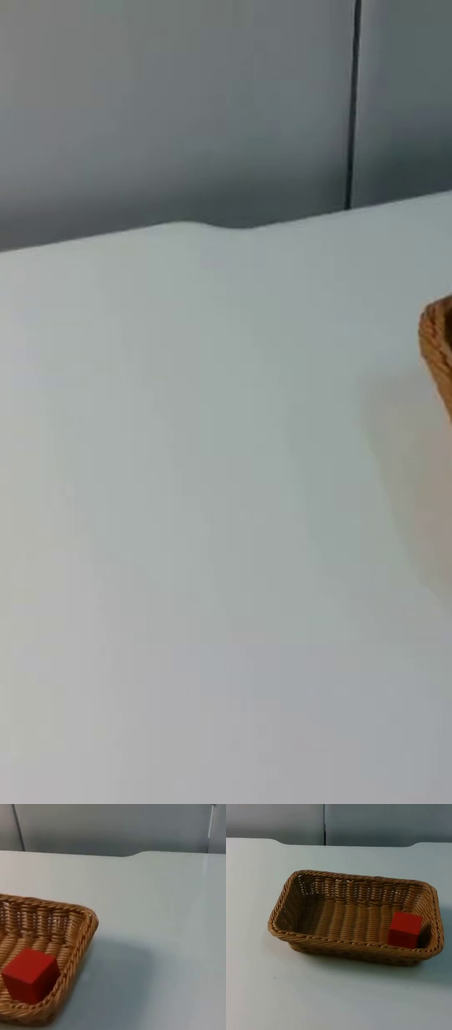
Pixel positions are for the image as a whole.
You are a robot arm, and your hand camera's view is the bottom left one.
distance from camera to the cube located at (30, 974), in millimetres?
About 475 mm.
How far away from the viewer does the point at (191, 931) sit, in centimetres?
About 62.2 cm.
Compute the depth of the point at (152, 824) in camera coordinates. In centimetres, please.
About 80.0 cm.
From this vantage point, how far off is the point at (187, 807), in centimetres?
About 76.5 cm.
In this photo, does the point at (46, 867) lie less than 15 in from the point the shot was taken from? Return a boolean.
False
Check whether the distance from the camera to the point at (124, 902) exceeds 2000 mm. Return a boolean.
False
